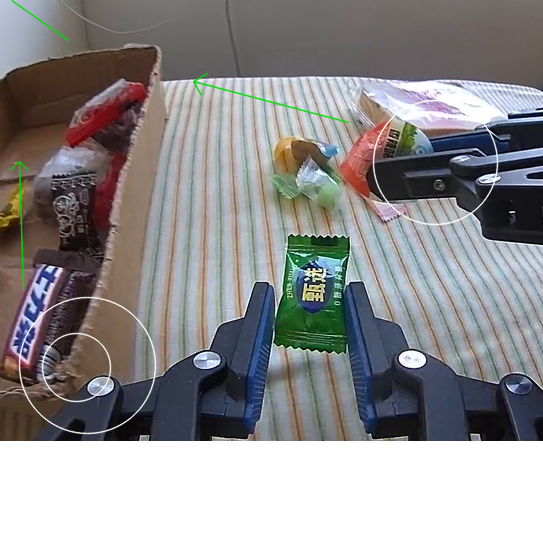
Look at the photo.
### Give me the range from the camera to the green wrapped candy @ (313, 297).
It's about 11.9cm away.

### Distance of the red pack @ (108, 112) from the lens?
Close to 18.5cm.

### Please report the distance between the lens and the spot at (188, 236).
Around 20.3cm.

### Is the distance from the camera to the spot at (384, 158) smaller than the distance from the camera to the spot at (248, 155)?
Yes.

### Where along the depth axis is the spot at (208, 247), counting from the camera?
Depth: 19.9cm.

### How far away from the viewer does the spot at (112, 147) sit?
20.2cm.

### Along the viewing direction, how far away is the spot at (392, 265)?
The camera is 19.4cm from the spot at (392, 265).

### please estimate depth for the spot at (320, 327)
11.4cm.

